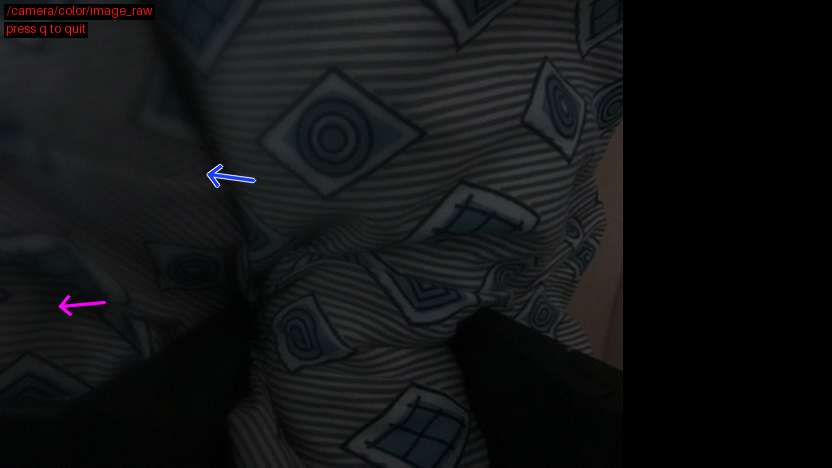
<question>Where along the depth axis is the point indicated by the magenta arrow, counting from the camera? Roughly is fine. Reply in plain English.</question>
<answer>Roughly 9 cm from the viewpoint.</answer>
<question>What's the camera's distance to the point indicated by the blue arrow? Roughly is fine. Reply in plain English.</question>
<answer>The camera is 8 cm from the point indicated by the blue arrow.</answer>
